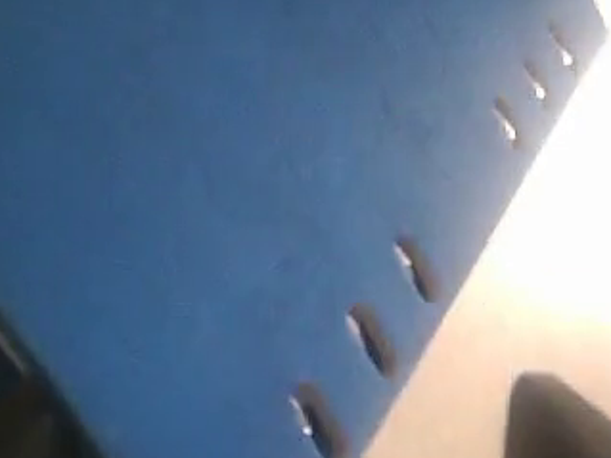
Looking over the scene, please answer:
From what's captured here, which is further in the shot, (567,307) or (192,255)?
(567,307)

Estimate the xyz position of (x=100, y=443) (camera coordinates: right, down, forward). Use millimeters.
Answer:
(-23, 24, 107)

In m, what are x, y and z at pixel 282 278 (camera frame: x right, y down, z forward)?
(-0.003, 0.007, 0.132)

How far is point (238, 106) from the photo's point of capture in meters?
0.132

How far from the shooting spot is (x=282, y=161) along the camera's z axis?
137 millimetres

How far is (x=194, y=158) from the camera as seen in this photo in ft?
0.409

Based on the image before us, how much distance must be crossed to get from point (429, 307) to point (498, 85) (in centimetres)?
5.3

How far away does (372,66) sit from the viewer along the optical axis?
0.513 ft

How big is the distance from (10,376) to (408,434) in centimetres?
10.9

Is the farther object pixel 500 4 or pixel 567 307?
pixel 567 307

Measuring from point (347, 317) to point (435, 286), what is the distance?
2.4 centimetres

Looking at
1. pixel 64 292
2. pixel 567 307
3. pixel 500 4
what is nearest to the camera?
pixel 64 292

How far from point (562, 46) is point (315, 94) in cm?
8.7

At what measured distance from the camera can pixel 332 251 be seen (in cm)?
14.1

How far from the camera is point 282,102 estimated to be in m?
0.139

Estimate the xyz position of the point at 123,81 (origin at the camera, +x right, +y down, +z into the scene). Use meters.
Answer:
(-0.023, -0.018, 0.119)

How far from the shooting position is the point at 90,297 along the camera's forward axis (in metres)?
0.110

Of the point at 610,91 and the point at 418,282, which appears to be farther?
the point at 610,91

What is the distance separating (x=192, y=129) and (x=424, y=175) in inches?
2.01

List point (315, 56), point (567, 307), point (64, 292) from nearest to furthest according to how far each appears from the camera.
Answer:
point (64, 292)
point (315, 56)
point (567, 307)

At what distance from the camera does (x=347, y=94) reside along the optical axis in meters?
0.151

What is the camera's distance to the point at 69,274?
0.108m
